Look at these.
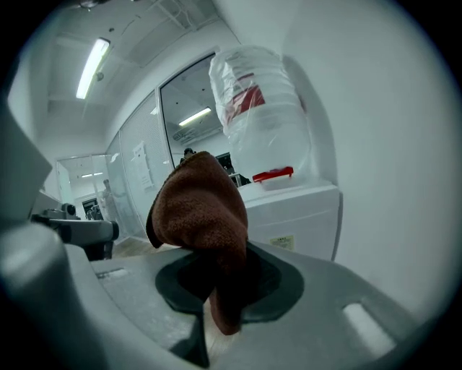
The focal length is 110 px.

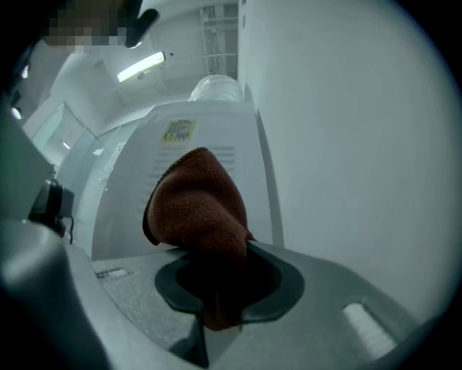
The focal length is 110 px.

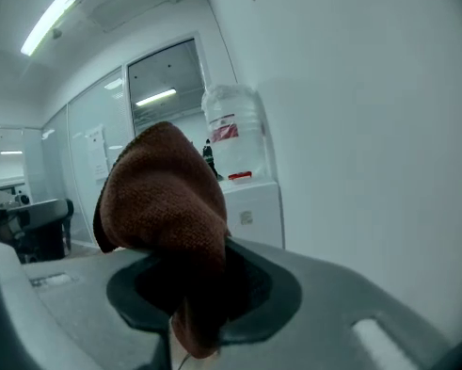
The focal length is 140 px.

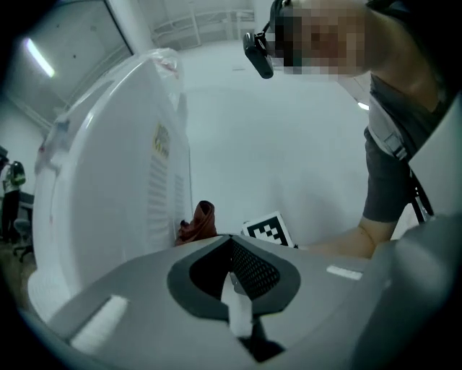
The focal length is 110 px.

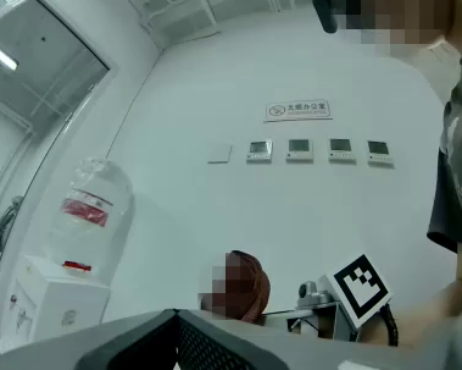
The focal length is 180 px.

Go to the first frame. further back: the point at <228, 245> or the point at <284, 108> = The point at <284, 108>
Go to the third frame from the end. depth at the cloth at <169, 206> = 76mm
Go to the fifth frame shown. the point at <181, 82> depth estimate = 1212mm
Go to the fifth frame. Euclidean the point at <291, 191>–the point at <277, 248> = 181mm
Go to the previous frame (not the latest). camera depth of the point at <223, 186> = 309mm
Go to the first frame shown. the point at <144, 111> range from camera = 1188mm
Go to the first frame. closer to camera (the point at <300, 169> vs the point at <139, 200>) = The point at <300, 169>
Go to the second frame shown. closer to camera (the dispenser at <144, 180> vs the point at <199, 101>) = The dispenser at <144, 180>
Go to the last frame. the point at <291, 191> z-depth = 584mm
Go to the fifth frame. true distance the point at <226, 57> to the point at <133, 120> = 773mm
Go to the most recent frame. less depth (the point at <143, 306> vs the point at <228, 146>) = The point at <143, 306>
